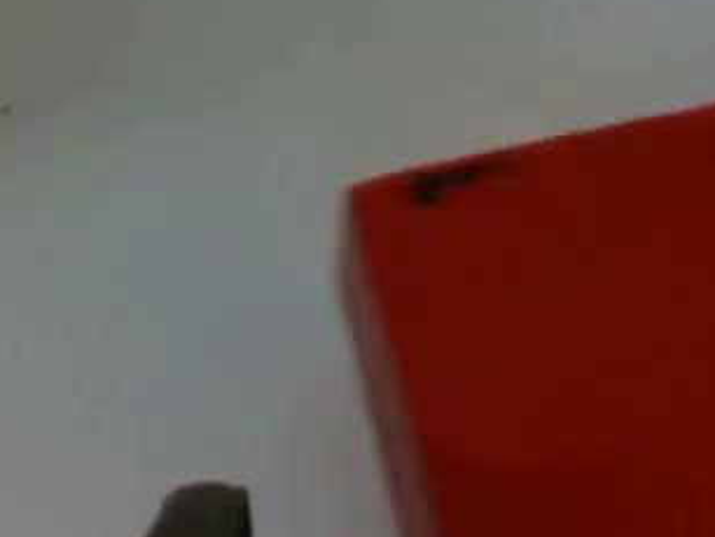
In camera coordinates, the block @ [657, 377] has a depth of 0.13 metres.
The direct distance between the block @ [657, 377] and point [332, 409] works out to 0.06 metres.
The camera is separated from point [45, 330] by 0.18 metres.
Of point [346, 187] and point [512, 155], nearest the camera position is point [512, 155].
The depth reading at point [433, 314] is 0.13 metres.
